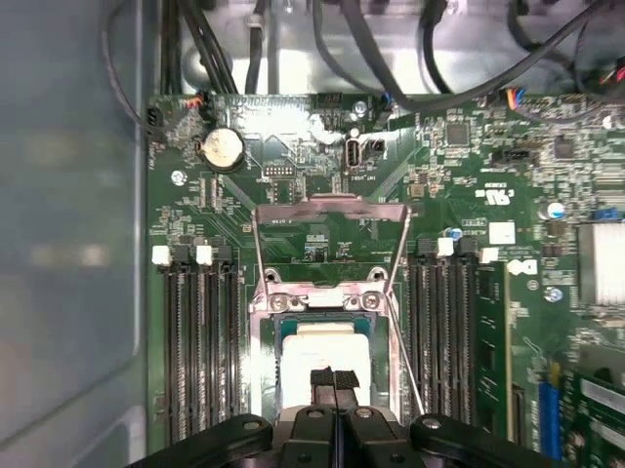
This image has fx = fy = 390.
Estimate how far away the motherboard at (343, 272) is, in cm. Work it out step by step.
True size ≈ 24.1 cm
Edge pixels: (146, 273), (617, 272)
Size in the image = √((617 - 146)² + (273 - 272)²) = 471 px
Depth = focal length × true size / size in the image = 390 × 24.1 / 471 = 20.0 cm
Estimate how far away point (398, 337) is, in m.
0.20
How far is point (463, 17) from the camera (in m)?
0.22
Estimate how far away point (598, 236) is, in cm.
19.8
